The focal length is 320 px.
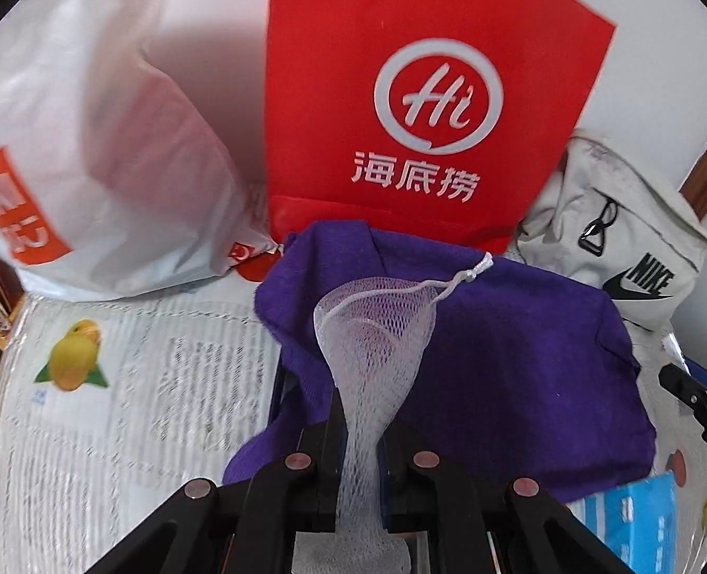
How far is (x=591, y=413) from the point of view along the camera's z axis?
225 mm

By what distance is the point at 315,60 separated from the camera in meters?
0.162

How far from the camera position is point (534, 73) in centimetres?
15.4

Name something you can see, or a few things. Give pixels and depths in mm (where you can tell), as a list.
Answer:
- purple cloth [522,361]: 248 mm
- red paper bag [432,98]: 179 mm
- white mesh net bag [372,350]
- fruit-print tablecloth [117,397]: 178 mm
- white plastic bag [101,171]: 118 mm

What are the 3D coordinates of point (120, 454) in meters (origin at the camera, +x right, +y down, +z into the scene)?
(-0.160, 0.109, 0.155)

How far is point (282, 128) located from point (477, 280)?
0.208 metres

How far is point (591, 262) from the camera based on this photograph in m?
0.274

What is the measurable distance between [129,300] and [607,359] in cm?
46.3

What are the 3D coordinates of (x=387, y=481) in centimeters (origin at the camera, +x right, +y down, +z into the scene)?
(0.8, 4.7, 6.8)

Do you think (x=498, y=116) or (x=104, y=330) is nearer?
(x=498, y=116)

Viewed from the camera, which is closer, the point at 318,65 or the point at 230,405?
the point at 318,65

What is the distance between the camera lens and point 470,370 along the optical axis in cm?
23.5

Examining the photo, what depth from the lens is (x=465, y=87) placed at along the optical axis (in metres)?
0.170

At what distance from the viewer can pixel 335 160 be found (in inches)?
8.82

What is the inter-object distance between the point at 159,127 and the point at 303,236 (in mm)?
137

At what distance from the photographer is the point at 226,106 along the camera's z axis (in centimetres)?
27.1

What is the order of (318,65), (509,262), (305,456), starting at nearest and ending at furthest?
(305,456) → (318,65) → (509,262)

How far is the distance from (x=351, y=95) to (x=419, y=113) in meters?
0.045
